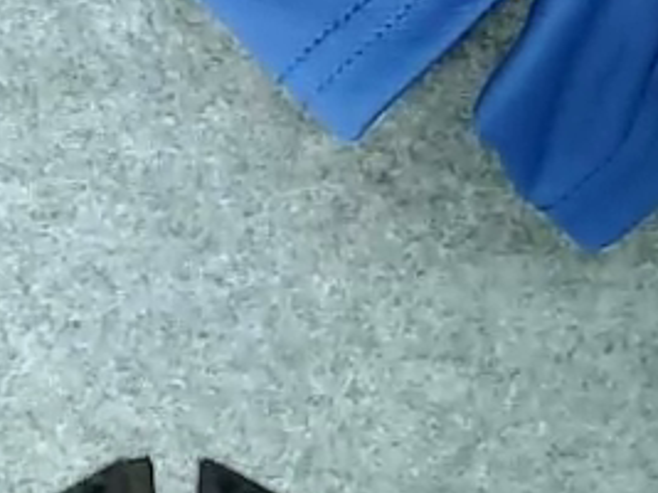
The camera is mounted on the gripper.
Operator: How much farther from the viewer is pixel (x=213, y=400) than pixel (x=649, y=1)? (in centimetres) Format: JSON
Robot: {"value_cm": 4.1}
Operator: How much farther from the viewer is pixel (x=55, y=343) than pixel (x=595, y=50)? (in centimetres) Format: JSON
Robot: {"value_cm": 3.9}
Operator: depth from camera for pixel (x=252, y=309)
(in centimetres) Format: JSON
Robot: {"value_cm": 24.4}
